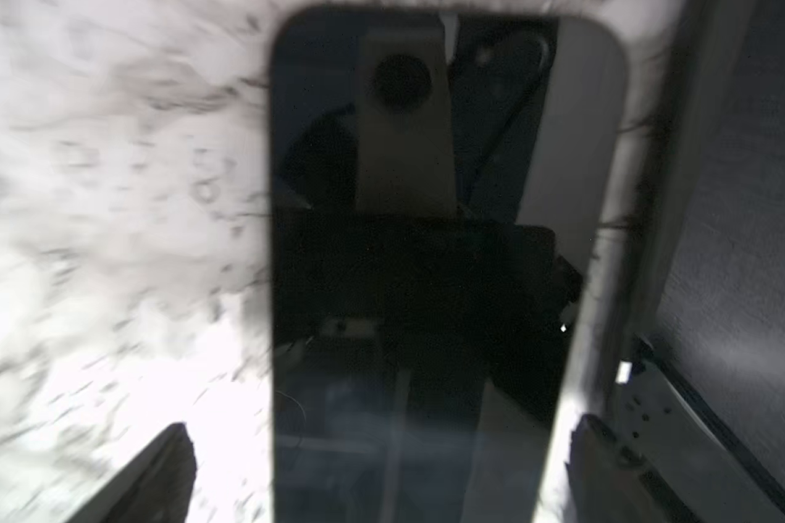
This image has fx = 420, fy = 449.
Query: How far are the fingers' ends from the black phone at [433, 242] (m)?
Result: 0.047m
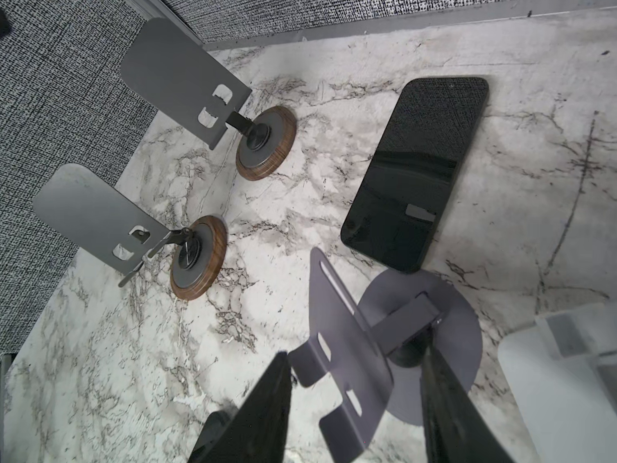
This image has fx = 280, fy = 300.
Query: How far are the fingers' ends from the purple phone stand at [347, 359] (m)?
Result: 0.022m
